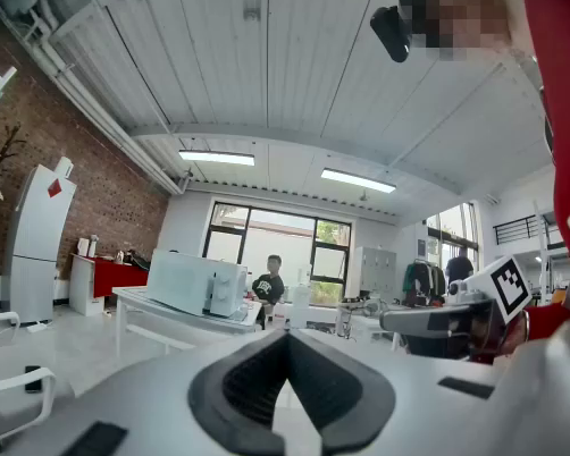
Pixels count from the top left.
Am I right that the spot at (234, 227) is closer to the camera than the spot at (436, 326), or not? No
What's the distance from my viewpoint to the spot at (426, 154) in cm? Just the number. 195
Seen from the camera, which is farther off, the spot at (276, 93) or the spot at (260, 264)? spot at (260, 264)
